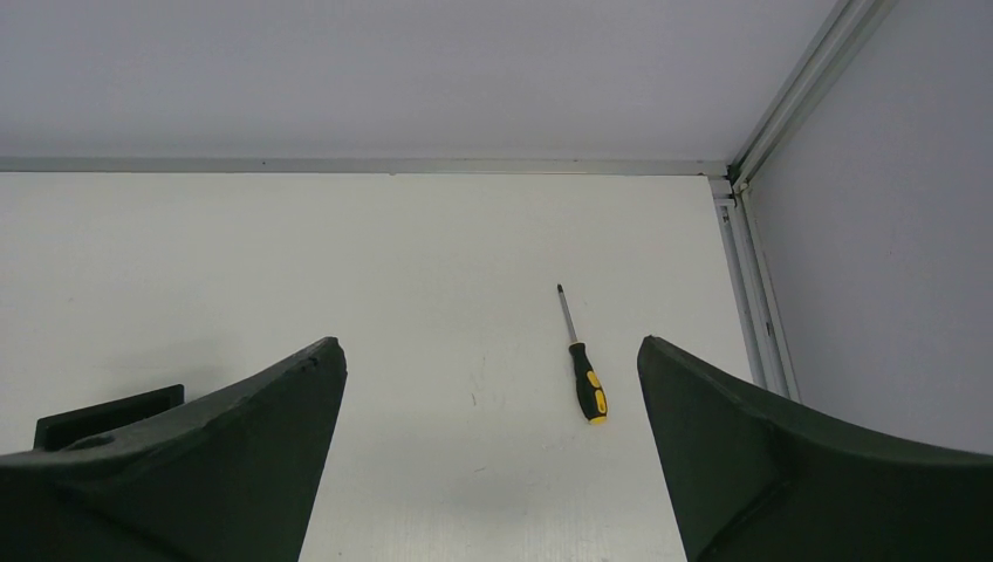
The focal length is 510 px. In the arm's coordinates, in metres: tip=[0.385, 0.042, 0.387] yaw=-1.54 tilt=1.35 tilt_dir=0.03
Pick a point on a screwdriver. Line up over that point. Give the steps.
Screwdriver: at (590, 395)
Spot straight below the gripper: (494, 481)
Offset right in the image ≈ 0.094 m
Offset up in the image ≈ 0.076 m
Image right, in the arm's axes = (cos(yaw), sin(yaw)) = (cos(-1.54), sin(-1.54)) = (0.031, -1.000)
Image up, in the arm's axes = (-sin(yaw), cos(yaw)) = (1.000, 0.031)
Move = offset right × image right + offset up × image up = 0.094 × (0.031, -1.000) + 0.076 × (1.000, 0.031) = (0.079, -0.092) m
Target = tip + move = (0.385, 0.042) + (0.079, -0.092) = (0.464, -0.050) m
Distance to move = √(0.079² + (-0.092)²) = 0.121 m
Lined up before the move (within 0.02 m)? 0.121 ≥ 0.02, so no
